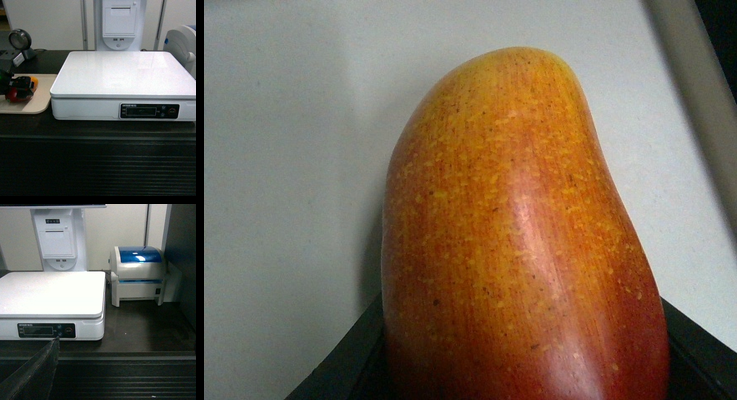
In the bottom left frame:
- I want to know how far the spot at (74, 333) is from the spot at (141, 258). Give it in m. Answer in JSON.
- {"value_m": 0.294}
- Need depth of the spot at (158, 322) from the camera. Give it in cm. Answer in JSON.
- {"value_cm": 46.8}
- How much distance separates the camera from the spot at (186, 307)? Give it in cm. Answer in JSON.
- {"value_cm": 47.4}
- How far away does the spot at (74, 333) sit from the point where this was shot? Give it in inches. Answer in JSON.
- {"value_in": 14.9}
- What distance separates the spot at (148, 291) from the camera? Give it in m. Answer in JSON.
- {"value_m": 0.520}
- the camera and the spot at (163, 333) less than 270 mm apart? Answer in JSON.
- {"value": false}
